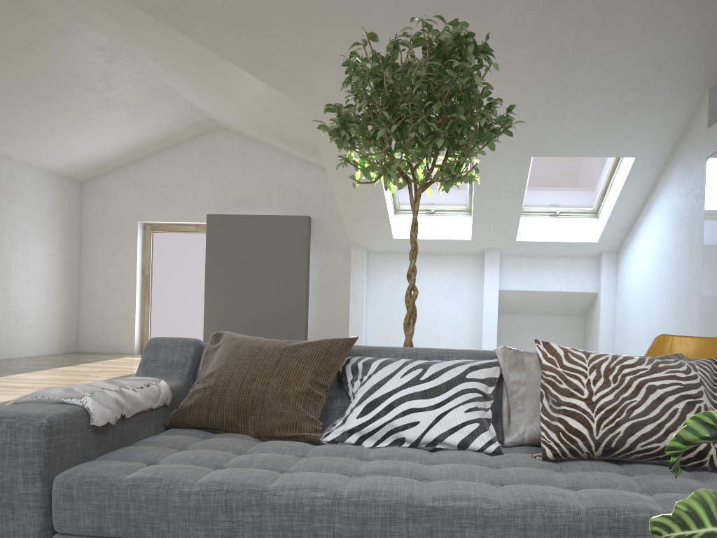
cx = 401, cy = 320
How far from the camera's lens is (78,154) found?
915cm

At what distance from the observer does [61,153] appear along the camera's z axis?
29.3ft

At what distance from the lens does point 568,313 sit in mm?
9288

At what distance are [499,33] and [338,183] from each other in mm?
2775

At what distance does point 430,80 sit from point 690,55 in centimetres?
384

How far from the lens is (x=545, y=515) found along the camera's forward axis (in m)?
1.33

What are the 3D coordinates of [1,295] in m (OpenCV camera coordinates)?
(-5.45, -0.33, 8.46)

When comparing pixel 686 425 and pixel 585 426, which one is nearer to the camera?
pixel 686 425

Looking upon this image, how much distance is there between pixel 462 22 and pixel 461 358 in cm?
140

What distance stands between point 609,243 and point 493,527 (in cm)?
738

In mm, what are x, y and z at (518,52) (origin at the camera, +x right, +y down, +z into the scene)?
(978, -2238, 5197)

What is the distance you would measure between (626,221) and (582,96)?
2.39 meters

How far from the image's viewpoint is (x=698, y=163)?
563 cm

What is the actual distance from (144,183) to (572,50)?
7.42m

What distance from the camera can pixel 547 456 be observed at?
171 cm

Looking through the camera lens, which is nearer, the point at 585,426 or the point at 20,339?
the point at 585,426

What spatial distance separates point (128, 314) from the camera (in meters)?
10.1

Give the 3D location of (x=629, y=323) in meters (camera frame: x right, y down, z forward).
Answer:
(2.81, 0.03, 7.68)

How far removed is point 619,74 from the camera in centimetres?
535

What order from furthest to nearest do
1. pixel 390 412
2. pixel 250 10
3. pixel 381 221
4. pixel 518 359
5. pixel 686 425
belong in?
pixel 381 221 > pixel 250 10 > pixel 518 359 > pixel 390 412 > pixel 686 425

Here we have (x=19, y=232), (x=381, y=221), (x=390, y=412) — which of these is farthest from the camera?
(x=19, y=232)

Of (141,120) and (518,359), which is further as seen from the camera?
(141,120)

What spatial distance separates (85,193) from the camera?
33.3ft
